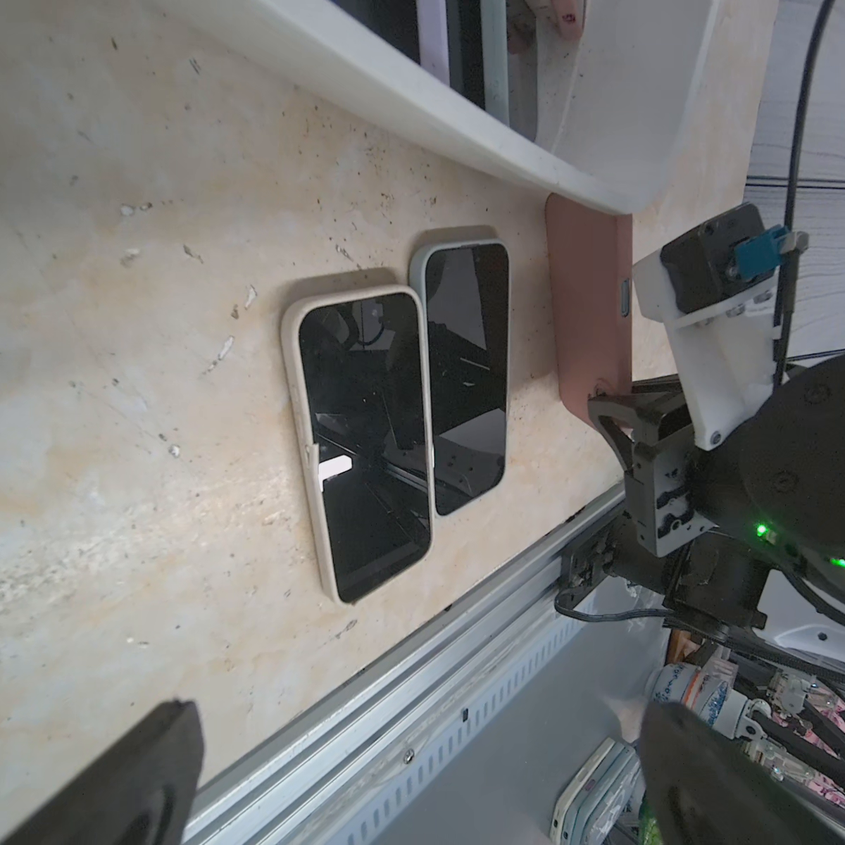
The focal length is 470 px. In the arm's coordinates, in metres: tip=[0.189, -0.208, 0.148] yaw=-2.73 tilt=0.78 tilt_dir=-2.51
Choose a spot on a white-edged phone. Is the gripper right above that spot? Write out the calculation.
White-edged phone: at (355, 336)
Where the gripper would land: (170, 503)
Error right in the image: about 0.084 m
Error up in the image: about 0.056 m
Image right, in the arm's axes = (cos(yaw), sin(yaw)) = (cos(-2.73), sin(-2.73)) = (-0.916, -0.400)
Image up, in the arm's axes = (-sin(yaw), cos(yaw)) = (0.400, -0.916)
Move = error right * image right + error up * image up = 0.084 * (-0.916, -0.400) + 0.056 * (0.400, -0.916) = (-0.055, -0.085) m
New position = tip + move = (0.189, -0.208) + (-0.055, -0.085) = (0.134, -0.293) m
Distance to move = sqrt((-0.055)^2 + (-0.085)^2) = 0.101 m
Lined up (within 0.02 m)? 0.101 >= 0.02, so no
